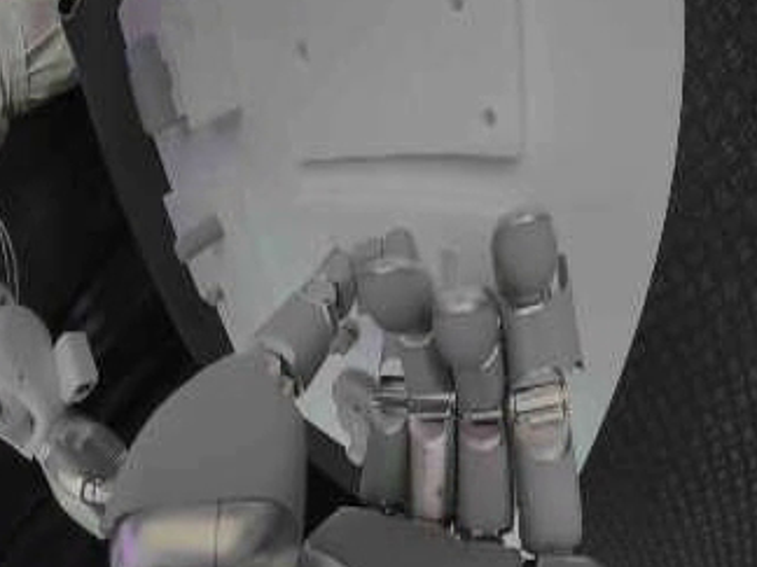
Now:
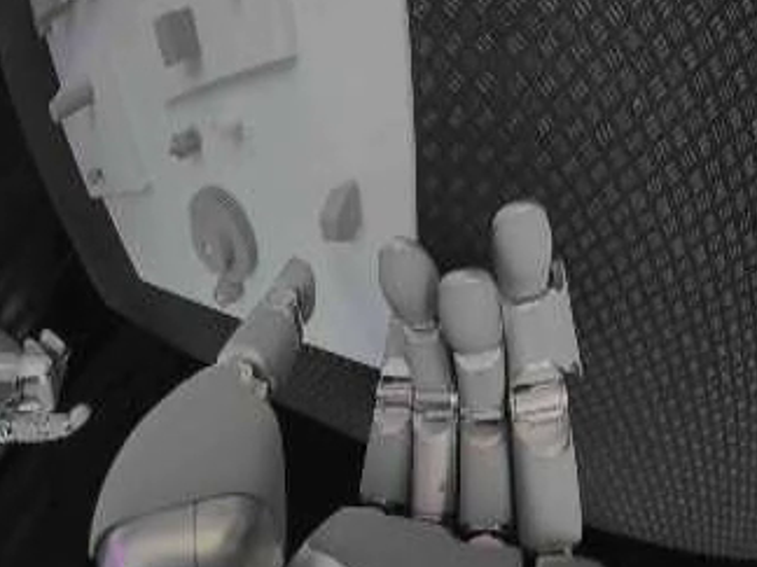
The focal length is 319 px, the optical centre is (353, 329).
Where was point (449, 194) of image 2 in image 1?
[606, 468]
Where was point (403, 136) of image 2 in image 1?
[585, 432]
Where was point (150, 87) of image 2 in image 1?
[301, 262]
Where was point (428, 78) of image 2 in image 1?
[622, 397]
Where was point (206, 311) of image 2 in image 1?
[319, 430]
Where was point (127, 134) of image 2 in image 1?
[261, 283]
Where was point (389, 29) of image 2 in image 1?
[605, 360]
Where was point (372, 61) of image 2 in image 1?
[580, 376]
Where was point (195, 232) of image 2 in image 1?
[341, 407]
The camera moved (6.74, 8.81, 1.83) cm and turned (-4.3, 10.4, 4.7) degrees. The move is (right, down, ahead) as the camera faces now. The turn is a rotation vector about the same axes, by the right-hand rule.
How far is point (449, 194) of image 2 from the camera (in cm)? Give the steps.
Same point in image 1: (606, 468)
Lens distortion: too large to triangulate
Estimated depth: about 13.8 cm
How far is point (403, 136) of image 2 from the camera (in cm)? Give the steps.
Same point in image 1: (585, 432)
Lens distortion: too large to triangulate
Estimated depth: about 12.8 cm
